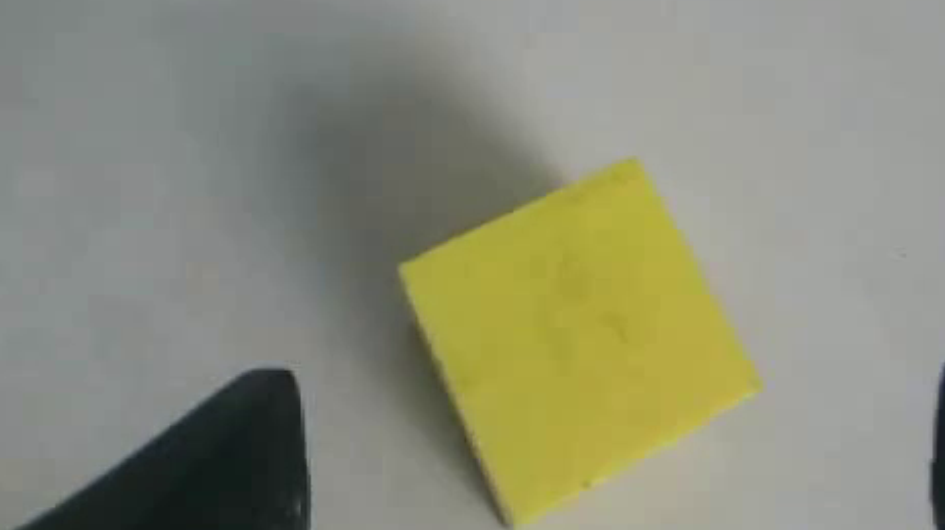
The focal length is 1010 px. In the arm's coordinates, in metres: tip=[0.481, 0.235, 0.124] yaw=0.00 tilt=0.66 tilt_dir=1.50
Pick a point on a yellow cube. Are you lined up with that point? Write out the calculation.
Yellow cube: at (581, 338)
Spot straight below the gripper: (580, 457)
Offset right in the image ≈ 0.000 m
Offset up in the image ≈ 0.023 m
Image right, in the arm's axes = (cos(yaw), sin(yaw)) = (cos(0.00), sin(0.00)) = (1.000, 0.000)
Image up, in the arm's axes = (-sin(yaw), cos(yaw)) = (0.000, 1.000)
Move = offset right · image right + offset up · image up = 0.000 · (1.000, 0.000) + 0.023 · (0.000, 1.000) = (0.000, 0.023) m
Goal = tip + move = (0.481, 0.235) + (0.000, 0.023) = (0.481, 0.258) m
Length of the move = √(0.000² + 0.023²) = 0.023 m
Lined up (within 0.02 m)? 0.023 ≥ 0.02, so no
